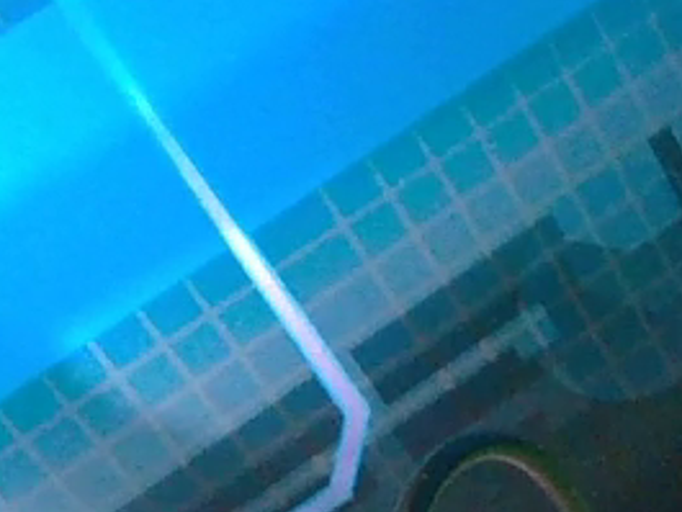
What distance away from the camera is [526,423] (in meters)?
0.750

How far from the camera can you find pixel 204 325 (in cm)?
68.4

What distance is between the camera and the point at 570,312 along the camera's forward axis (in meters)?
0.736

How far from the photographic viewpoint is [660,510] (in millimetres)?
796

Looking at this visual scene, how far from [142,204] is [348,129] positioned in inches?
5.63

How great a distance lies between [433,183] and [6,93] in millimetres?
282

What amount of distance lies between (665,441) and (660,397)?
0.125 ft

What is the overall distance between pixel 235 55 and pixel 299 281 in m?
0.157

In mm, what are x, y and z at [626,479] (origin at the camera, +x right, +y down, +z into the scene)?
(224, 175, 782)

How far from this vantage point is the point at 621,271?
0.737 meters

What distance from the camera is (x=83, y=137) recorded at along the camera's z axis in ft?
2.099

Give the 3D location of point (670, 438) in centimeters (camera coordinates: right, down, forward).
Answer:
(25.8, 14.3, 78.2)

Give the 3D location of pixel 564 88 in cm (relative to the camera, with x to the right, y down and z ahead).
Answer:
(15.6, -11.7, 69.5)

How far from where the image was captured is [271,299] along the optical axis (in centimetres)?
68.9

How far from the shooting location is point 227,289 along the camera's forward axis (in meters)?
0.682

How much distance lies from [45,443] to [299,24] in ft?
1.065

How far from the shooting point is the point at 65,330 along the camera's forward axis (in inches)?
26.27

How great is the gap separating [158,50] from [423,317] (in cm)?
25.7
